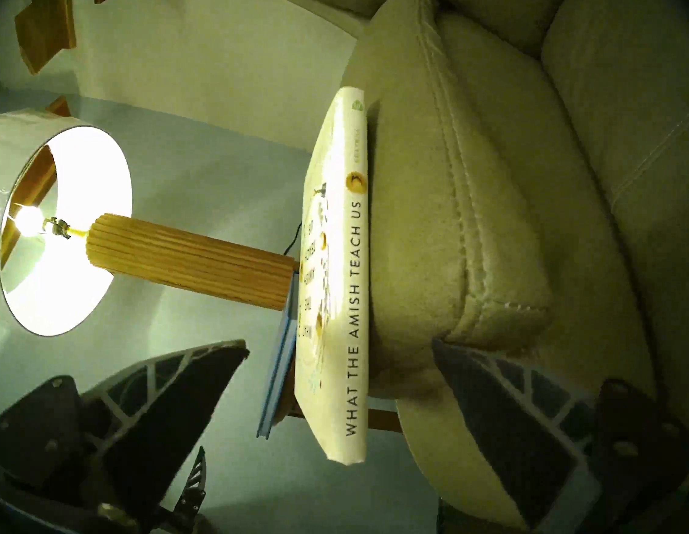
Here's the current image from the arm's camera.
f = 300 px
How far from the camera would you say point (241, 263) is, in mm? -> 580mm
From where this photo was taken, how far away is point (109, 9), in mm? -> 768mm
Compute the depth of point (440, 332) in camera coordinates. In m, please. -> 0.112m
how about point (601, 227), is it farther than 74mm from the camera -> yes
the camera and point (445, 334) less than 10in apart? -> yes
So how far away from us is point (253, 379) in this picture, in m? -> 0.850m
